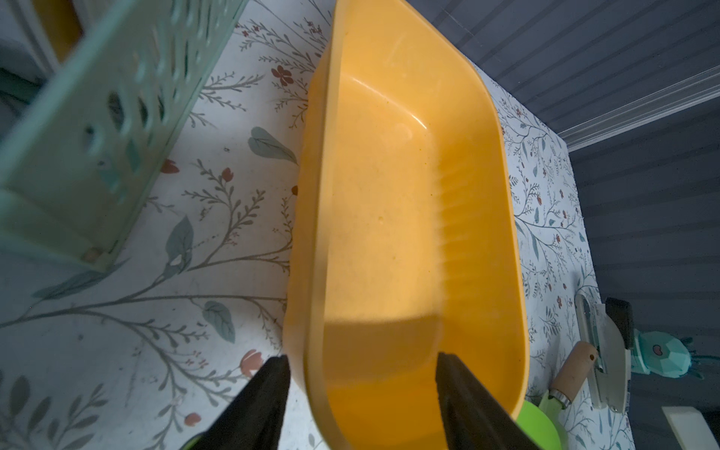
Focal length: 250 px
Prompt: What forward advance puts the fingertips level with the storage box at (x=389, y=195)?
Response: Approximately 13.6 cm.

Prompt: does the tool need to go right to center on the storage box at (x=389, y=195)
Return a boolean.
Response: True

